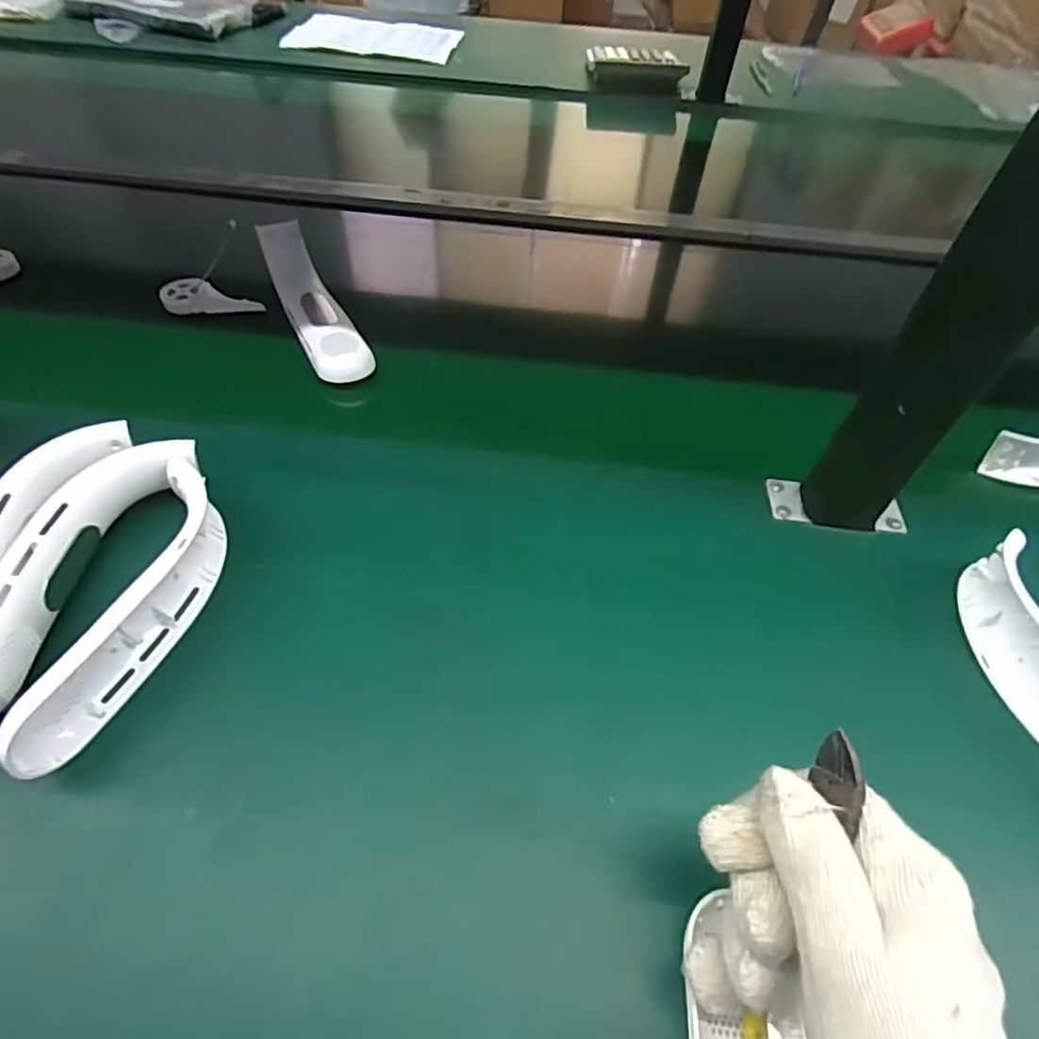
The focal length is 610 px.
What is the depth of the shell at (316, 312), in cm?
56.5
